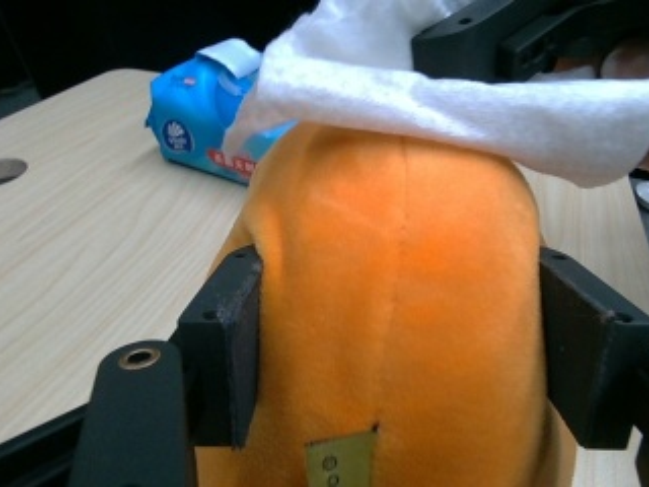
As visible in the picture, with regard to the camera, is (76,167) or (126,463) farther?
(76,167)

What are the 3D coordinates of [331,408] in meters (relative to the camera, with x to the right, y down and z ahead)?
(0.001, 0.028, 0.075)

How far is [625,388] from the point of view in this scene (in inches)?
2.59

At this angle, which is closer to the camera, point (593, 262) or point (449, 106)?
point (449, 106)

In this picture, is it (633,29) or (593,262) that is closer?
(633,29)

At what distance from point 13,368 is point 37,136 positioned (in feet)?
0.92

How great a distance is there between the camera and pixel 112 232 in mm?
322

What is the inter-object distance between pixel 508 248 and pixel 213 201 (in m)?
0.30

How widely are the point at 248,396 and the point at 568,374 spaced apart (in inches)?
2.20

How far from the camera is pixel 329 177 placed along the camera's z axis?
0.09 m

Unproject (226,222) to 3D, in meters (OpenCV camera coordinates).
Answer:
(-0.071, -0.016, 0.329)

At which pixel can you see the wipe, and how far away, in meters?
(463,96), 0.086 meters

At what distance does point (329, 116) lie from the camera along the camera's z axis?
8.5 cm

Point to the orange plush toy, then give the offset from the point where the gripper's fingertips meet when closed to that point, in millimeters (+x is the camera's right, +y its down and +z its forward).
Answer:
(402, 305), offset (-4, 3, -37)

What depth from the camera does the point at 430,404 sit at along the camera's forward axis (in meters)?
0.07

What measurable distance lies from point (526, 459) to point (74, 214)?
0.35 m

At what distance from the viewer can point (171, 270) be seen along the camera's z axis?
0.955 feet

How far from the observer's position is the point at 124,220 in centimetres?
33.3

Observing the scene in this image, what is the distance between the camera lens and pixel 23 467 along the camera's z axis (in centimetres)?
5.7
